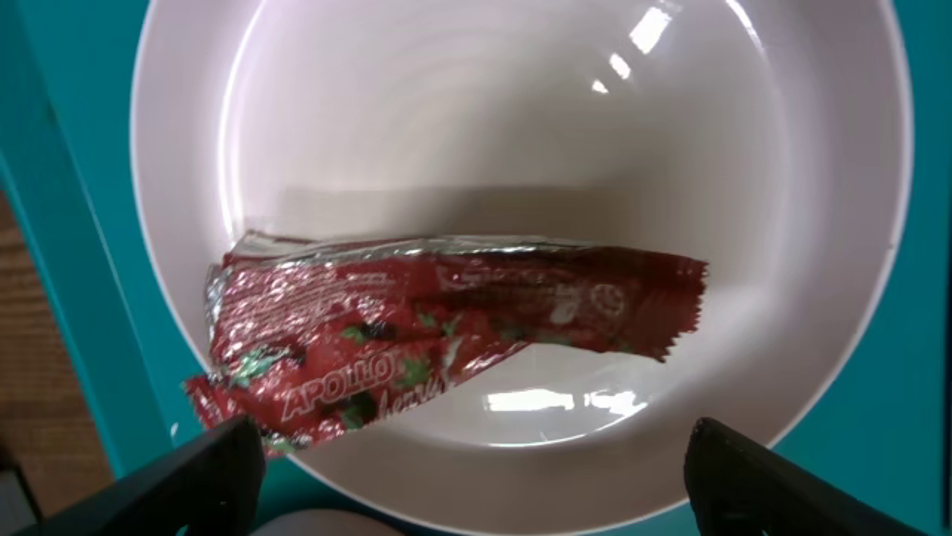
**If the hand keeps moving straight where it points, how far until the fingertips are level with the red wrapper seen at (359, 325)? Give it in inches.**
1.5 in.

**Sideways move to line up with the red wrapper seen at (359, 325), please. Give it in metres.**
Left: 0.030 m.

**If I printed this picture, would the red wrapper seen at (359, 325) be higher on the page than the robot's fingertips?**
Yes.

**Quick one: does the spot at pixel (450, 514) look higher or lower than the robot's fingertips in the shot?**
Lower.

